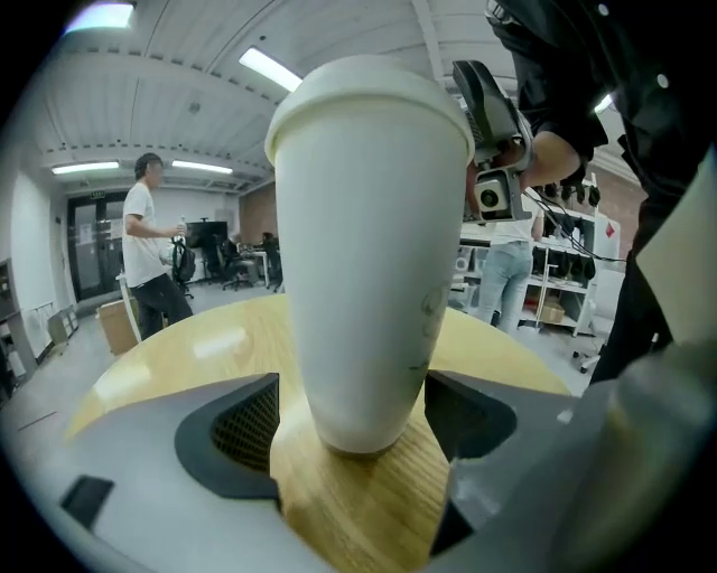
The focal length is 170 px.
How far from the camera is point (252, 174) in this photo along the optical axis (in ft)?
11.05

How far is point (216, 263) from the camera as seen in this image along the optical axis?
396.7cm
